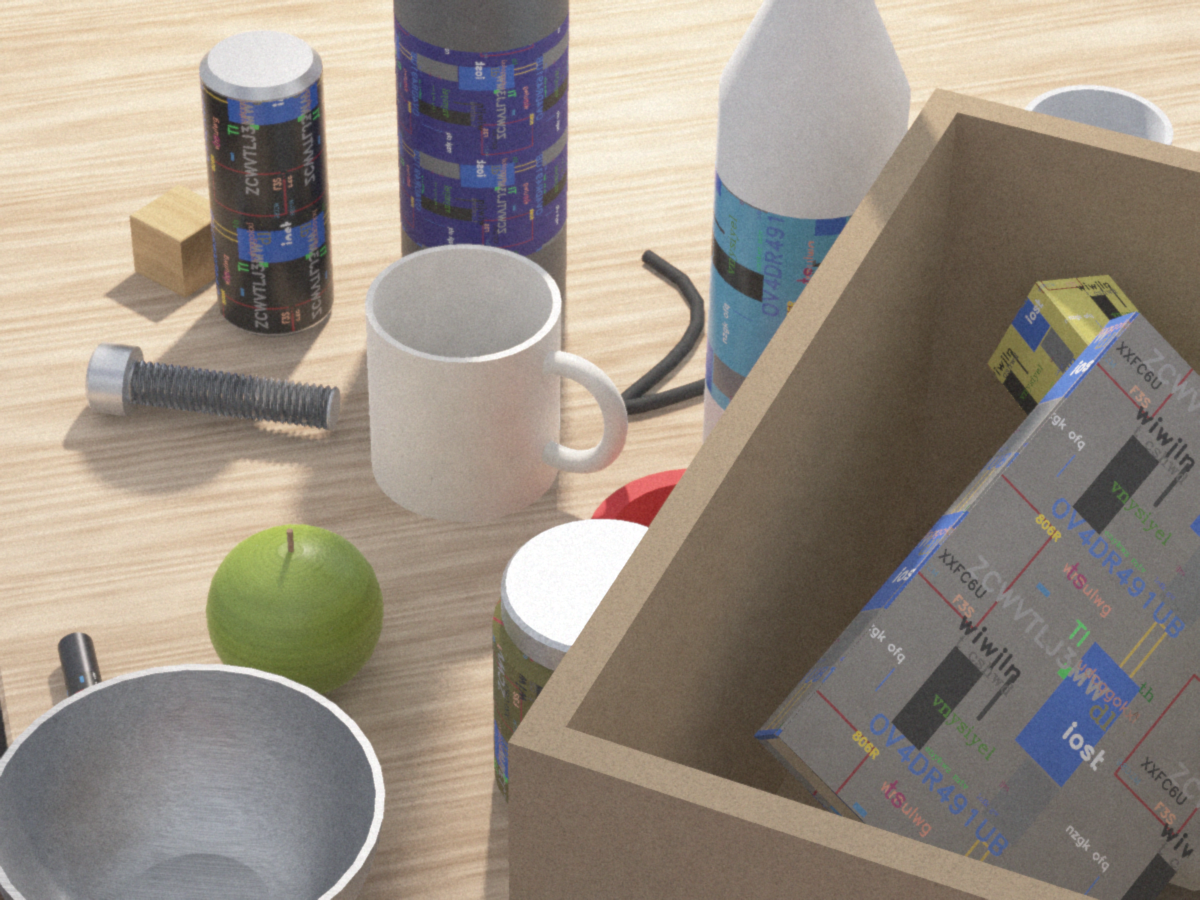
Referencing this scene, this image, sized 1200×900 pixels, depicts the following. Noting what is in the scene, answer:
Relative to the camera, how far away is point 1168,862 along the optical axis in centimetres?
105.2

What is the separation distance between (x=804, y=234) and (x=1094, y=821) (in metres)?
0.291

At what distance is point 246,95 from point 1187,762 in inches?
19.88

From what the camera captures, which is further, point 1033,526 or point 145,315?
point 145,315

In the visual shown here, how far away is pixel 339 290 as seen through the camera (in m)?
1.430

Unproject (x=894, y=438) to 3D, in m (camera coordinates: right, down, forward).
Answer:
(0.114, -0.004, 1.207)

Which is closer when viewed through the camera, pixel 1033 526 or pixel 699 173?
pixel 1033 526

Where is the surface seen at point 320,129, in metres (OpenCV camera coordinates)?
(-0.121, -0.139, 1.347)

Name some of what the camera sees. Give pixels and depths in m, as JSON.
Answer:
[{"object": "can", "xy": [268, 182], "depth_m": 1.343}, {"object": "mug", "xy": [474, 407], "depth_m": 1.268}]

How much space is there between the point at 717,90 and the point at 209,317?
0.305 metres

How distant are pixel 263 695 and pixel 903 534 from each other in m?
0.282

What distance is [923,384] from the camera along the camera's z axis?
1.229 metres

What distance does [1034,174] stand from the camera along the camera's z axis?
1.157 m

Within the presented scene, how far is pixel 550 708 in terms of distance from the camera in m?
0.910

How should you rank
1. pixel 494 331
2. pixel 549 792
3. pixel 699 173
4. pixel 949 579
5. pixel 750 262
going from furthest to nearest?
pixel 699 173, pixel 494 331, pixel 750 262, pixel 949 579, pixel 549 792

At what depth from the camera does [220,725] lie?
1.161 metres

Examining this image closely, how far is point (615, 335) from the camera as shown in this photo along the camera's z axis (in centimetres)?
140.7

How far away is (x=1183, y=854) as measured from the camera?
1.054 m
